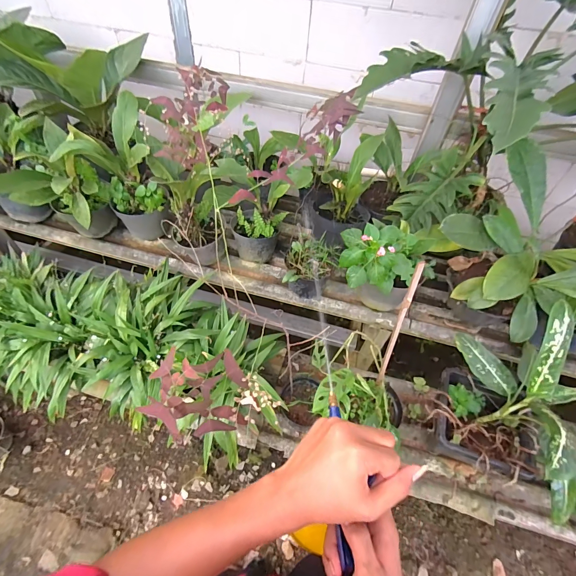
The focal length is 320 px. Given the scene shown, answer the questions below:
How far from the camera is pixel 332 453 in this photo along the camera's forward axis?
26.1cm

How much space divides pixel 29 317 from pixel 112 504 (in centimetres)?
84.5

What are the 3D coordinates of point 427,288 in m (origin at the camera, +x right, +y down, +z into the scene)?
(0.473, 0.002, 1.077)

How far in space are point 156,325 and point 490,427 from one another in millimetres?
994

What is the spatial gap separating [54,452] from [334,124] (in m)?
1.674

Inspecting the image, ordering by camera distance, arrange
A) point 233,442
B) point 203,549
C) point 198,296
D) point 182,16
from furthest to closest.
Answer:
point 182,16, point 198,296, point 233,442, point 203,549

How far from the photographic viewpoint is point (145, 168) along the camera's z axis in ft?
3.072

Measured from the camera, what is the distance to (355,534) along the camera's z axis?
28.4 centimetres

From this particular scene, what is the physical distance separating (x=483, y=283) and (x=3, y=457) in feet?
6.135

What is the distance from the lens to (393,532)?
297mm

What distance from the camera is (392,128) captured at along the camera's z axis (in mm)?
1000

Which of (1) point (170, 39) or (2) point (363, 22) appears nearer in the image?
(2) point (363, 22)

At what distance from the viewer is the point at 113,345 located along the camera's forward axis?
886 millimetres

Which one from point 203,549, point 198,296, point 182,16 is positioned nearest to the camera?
point 203,549

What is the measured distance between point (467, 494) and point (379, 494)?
2.946 feet

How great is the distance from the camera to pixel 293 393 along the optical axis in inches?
38.88

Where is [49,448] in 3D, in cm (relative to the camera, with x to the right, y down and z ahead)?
(-102.0, 68.7, 136.6)

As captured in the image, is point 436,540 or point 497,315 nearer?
point 497,315

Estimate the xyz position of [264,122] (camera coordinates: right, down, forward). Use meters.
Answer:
(-0.120, -0.829, 1.603)

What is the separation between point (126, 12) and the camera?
1433mm

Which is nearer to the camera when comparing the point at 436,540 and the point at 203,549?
the point at 203,549

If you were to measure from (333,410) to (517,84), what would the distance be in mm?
627

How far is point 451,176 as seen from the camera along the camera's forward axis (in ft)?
2.993
